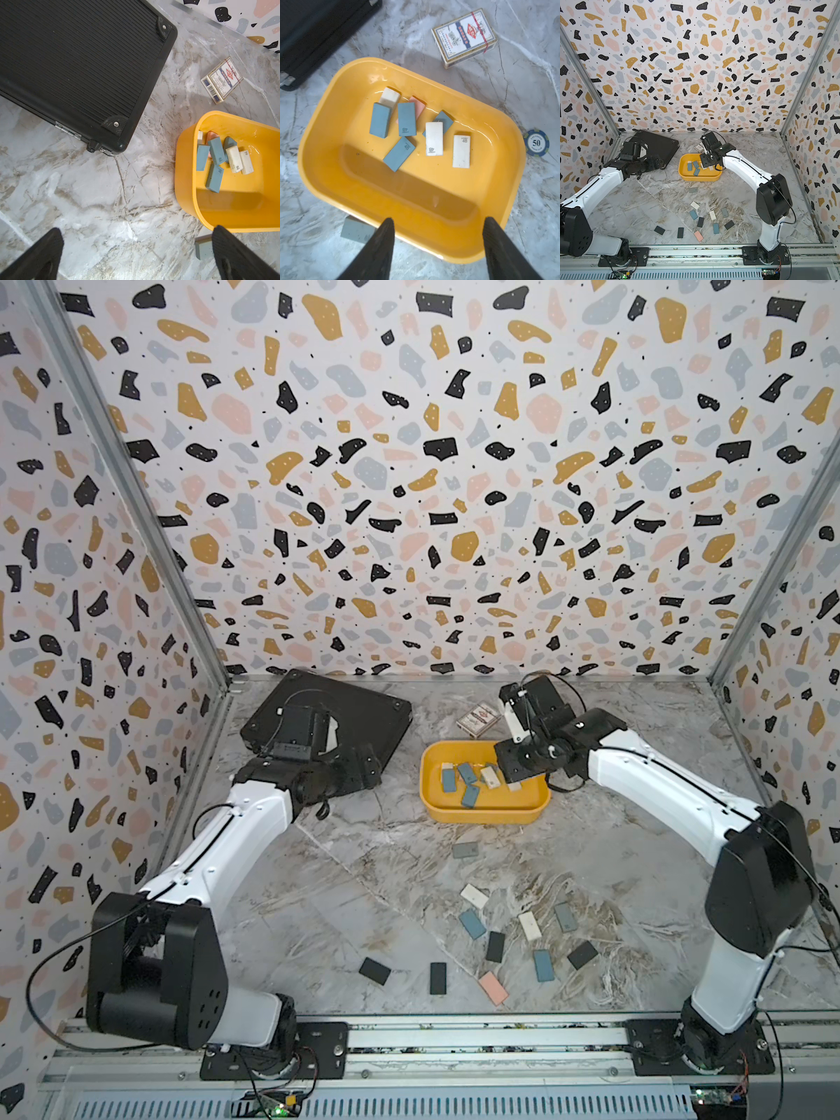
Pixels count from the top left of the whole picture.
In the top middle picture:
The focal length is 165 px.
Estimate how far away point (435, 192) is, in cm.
23.8
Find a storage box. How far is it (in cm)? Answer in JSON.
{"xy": [322, 139], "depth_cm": 20.6}
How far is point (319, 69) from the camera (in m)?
0.265
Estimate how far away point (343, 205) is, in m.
0.178
